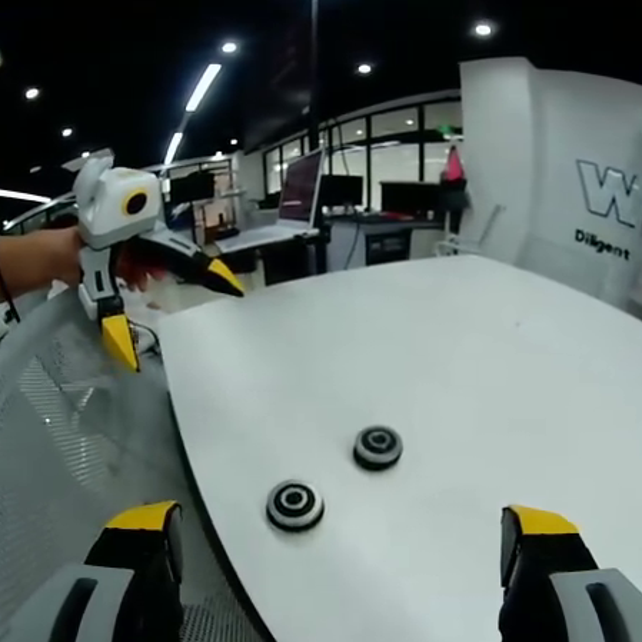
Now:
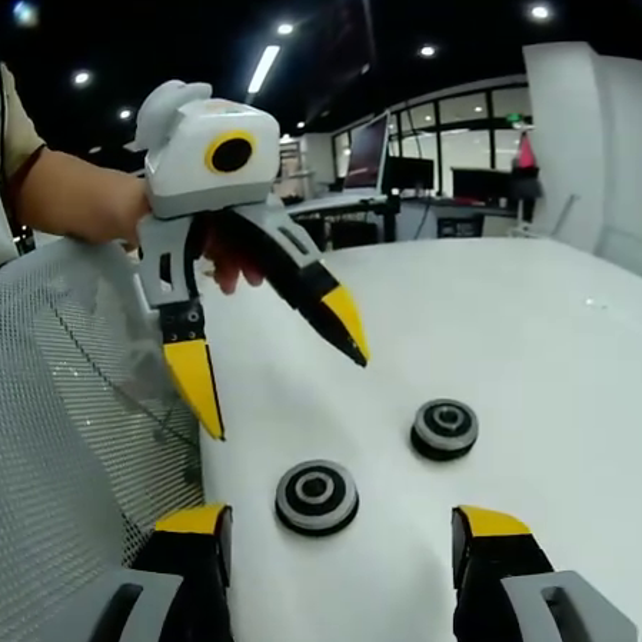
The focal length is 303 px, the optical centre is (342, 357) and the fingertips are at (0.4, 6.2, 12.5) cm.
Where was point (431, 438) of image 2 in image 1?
[367, 455]
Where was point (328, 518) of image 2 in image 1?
[305, 518]
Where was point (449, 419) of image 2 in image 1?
[380, 441]
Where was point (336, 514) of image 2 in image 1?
[310, 514]
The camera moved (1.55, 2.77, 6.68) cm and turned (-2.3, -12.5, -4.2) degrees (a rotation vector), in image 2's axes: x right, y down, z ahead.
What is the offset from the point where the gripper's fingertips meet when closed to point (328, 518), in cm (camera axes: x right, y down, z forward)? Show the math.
Match in image 1: (305, 518)
Lens distortion: too large to triangulate
Estimated depth: about 13.0 cm
Right of the camera: about -0.7 cm
Down from the camera: about 7.7 cm
From the fingertips = (right, down, depth) - fingertips = (-0.7, 7.7, 13.0) - (0.4, 6.2, 12.5) = (-1.1, 1.5, 0.5) cm
Between the fingers? maybe
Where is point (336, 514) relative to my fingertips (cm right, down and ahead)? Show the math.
Match in image 1: (310, 514)
Lens distortion: too large to triangulate
Estimated depth: about 13.2 cm
Right of the camera: about -0.3 cm
Down from the camera: about 7.5 cm
From the fingertips = (right, down, depth) - fingertips = (-0.3, 7.5, 13.2) - (0.4, 6.2, 12.5) = (-0.7, 1.3, 0.7) cm
Between the fingers? maybe
